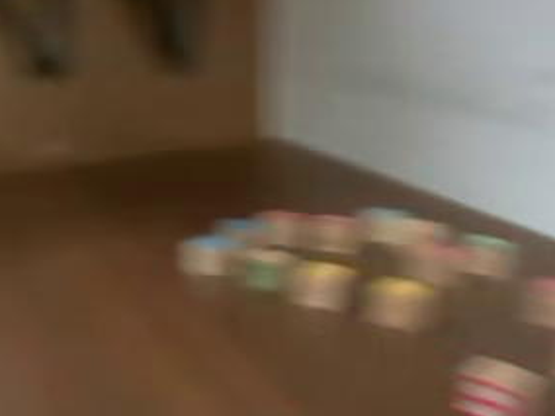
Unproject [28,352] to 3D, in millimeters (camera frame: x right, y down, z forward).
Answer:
(-196, 114, 472)

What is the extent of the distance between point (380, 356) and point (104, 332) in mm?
222

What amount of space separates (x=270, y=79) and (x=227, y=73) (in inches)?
3.44

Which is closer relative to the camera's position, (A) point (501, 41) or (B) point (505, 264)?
(B) point (505, 264)

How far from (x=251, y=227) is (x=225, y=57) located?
0.501 m

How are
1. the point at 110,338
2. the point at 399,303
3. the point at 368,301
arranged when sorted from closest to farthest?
1. the point at 110,338
2. the point at 399,303
3. the point at 368,301

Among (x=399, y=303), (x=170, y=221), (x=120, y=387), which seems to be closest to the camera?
(x=120, y=387)

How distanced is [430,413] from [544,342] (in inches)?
5.89

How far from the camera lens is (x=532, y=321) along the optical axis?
0.572 metres

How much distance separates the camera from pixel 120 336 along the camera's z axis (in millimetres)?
503

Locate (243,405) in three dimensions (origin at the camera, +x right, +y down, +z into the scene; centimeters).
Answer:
(-2.4, 13.6, 43.1)

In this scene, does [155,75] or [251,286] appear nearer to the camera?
[251,286]

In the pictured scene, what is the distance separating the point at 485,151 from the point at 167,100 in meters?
0.499

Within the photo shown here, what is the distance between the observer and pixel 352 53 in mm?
995

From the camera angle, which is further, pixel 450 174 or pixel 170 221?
pixel 450 174

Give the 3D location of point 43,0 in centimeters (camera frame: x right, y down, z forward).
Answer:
(-14.5, -12.9, 38.5)

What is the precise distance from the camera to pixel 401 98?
929mm

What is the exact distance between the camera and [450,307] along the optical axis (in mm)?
587

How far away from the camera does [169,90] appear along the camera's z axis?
1041mm

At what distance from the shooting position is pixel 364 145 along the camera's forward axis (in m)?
1.008

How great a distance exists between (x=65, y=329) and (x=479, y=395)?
320mm

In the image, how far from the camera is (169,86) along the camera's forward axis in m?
1.040

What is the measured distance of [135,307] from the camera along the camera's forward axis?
1.809 ft
